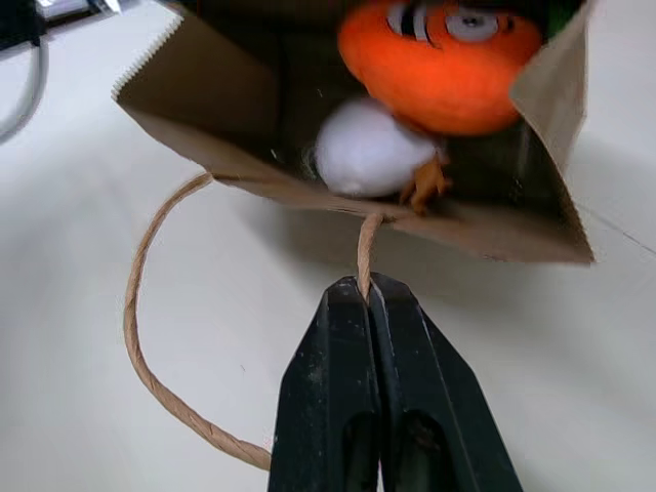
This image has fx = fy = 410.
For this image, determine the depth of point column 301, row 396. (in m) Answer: 0.061 metres.
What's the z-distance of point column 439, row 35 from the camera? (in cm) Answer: 17.5 centimetres.
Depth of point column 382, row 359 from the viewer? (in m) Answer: 0.067 metres.
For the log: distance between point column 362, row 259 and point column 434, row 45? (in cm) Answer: 12.4 centimetres.
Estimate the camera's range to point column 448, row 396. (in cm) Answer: 6.0 centimetres.
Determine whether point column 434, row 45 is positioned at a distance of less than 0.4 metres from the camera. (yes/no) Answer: Yes.
